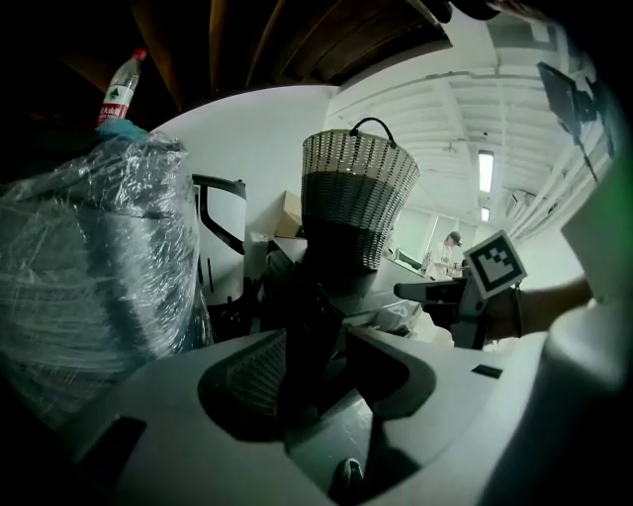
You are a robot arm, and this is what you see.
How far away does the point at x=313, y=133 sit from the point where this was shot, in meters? Roughly 1.385 meters from the viewpoint.
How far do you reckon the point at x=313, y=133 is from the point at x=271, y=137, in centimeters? It comes to 50.3 centimeters.
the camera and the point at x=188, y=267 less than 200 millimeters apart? no
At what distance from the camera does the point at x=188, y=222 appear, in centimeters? Close to 26.4 centimeters.
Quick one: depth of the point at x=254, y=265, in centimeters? Somewhere near 122.1 centimeters.
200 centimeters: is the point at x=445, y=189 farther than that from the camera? yes
